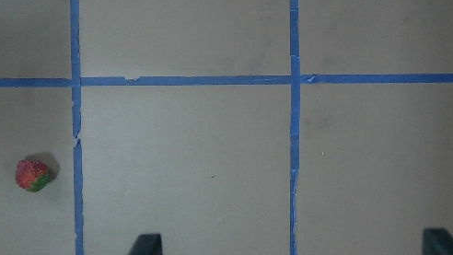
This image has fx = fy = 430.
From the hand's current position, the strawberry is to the left.
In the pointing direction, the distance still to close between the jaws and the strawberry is 0.281 m.
